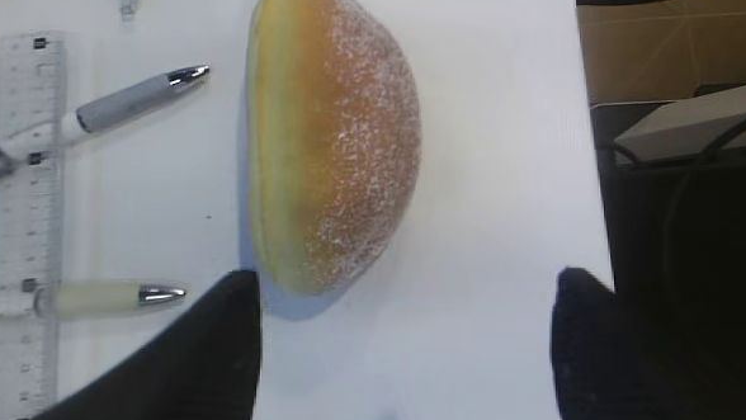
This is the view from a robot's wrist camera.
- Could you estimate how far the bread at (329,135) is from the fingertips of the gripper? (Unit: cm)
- 9.4 centimetres.
